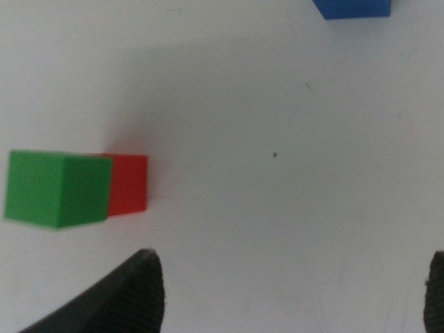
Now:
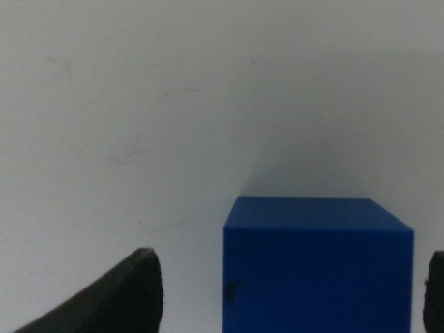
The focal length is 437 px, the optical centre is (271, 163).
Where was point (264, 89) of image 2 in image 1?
out of view
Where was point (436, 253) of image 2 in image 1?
on the gripper
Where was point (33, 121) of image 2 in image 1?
out of view
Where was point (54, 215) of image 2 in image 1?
out of view
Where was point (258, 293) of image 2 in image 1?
out of view
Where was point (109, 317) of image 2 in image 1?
on the gripper
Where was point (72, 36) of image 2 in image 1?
out of view
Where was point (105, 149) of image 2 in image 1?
out of view
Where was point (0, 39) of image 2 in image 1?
out of view
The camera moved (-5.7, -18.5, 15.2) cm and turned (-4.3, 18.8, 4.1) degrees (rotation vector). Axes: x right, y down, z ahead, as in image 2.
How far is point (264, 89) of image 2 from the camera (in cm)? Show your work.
Same point in image 1: out of view, so can't triangulate
Estimated depth ≈ 15.9 cm
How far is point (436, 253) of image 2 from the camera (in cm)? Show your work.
Same point in image 1: it moves with the camera, so can't triangulate
Estimated depth ≈ 11.5 cm
